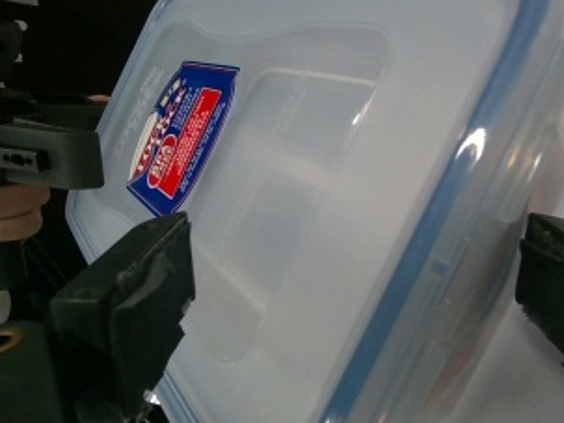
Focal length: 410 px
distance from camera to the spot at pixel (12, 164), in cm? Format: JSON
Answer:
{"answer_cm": 17}
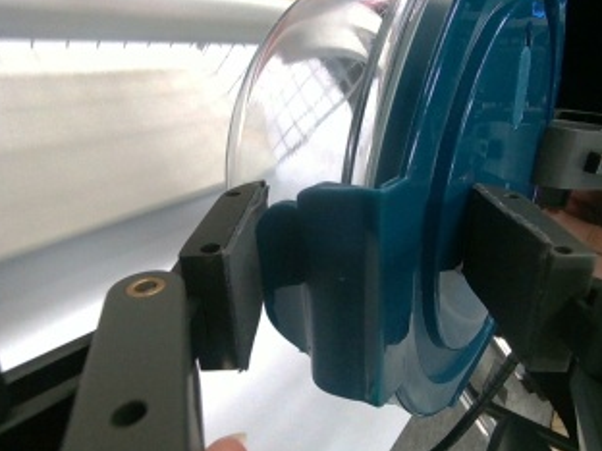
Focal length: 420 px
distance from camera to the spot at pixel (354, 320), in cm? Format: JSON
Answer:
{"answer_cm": 9}
